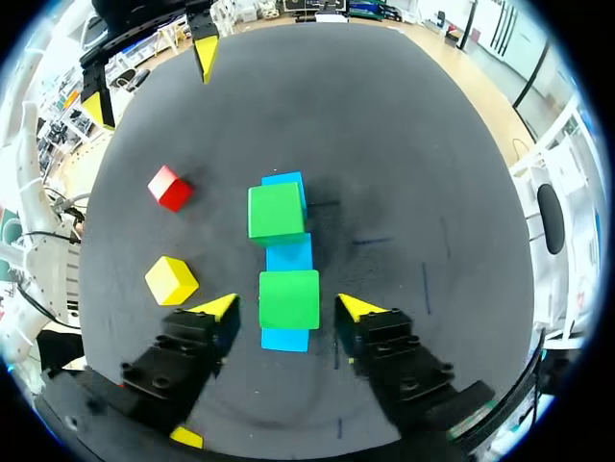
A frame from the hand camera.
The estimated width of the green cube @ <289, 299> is 3.0 centimeters.
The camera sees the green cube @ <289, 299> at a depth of 9.5 centimeters.
